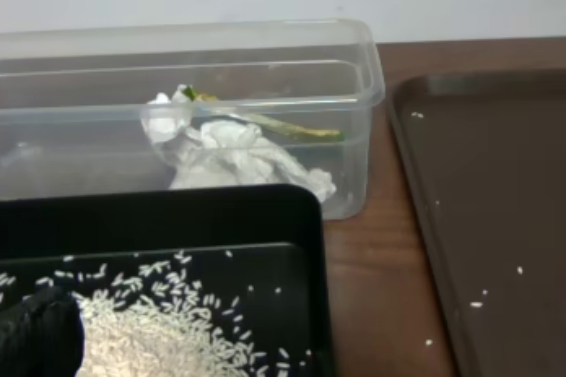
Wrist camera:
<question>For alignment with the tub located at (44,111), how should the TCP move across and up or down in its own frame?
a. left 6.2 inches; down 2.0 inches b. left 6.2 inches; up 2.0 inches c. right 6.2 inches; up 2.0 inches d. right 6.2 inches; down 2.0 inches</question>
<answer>a</answer>
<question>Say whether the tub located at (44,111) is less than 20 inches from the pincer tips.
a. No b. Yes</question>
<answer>b</answer>
